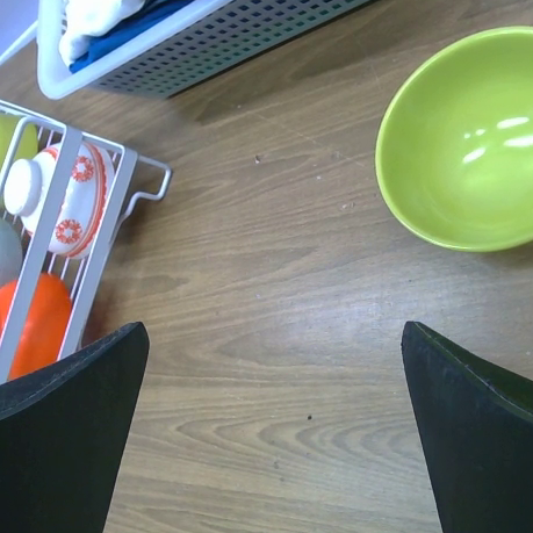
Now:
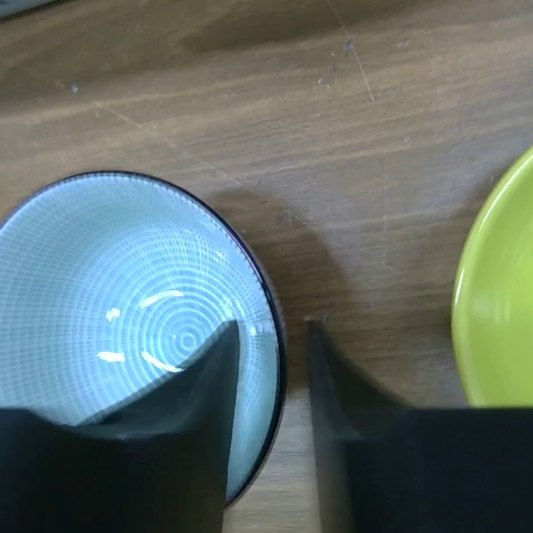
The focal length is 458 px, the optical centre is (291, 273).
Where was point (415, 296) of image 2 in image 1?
hidden
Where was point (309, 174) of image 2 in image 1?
[348, 131]
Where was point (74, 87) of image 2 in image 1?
[239, 106]
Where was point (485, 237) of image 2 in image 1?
[389, 121]
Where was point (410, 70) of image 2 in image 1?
[398, 71]
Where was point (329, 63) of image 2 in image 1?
[359, 74]
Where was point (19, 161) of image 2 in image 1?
[209, 146]
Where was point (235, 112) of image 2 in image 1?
[314, 106]
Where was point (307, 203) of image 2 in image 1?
[346, 146]
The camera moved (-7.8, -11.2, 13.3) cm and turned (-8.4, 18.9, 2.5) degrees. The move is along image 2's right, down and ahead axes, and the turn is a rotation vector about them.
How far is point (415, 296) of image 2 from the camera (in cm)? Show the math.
Same point in image 1: hidden, so can't triangulate
Estimated depth ≈ 16.8 cm
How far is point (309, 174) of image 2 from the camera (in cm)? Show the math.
Same point in image 1: (348, 131)
Lens distortion: small
With the camera's turn undone = (348, 131) rotated by (8.4, -18.9, -2.5) degrees = (185, 51)
Parallax in x = 185 - 309 = -124 px
Pixels from centre = 185 - 291 = -106 px
Depth = (focal length × move right - pixels from centre × move ahead) / parallax = (458 × (-7.8) - (-106) × 13.3) / (-124) = (-3572.4 - (-1409.8)) / (-124) = -2162.6 / (-124) = 17.4 cm
